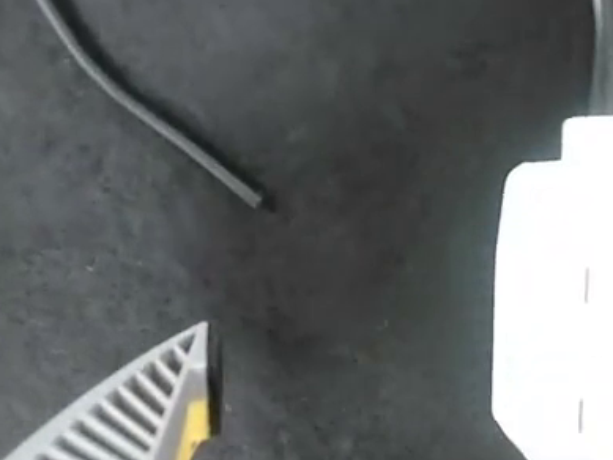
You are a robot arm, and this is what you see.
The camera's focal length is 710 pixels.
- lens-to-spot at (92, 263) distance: 0.128 metres
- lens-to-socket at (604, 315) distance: 0.106 metres
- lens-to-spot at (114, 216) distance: 0.127 metres
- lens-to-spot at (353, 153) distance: 0.124 metres
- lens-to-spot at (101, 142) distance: 0.125 metres
